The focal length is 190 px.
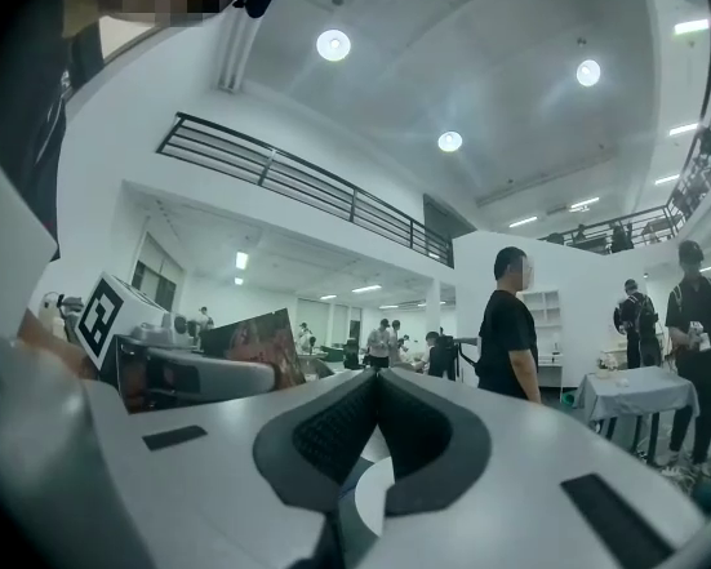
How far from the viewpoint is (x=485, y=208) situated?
6960mm

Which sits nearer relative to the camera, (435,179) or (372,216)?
(372,216)

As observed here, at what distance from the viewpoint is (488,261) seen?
4.213 meters

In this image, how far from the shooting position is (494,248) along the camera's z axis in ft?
13.586

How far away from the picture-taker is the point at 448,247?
561.7 cm

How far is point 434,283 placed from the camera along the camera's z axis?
4481mm

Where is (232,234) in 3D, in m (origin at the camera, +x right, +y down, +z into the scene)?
(-2.343, -0.924, 3.370)

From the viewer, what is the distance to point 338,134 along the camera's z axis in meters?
4.010

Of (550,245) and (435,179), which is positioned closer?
(550,245)

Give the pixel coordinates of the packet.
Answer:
[250,343]

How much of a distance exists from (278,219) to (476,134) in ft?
18.914

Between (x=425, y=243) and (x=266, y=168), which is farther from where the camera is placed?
(x=425, y=243)

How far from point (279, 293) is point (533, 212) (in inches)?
448.68

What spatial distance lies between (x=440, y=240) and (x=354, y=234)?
350.4 cm

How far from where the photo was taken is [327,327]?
8082 mm

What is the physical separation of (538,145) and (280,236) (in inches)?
304.87

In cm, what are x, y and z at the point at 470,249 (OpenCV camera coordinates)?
(308.3, -92.1, 468.6)

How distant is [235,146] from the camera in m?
2.658
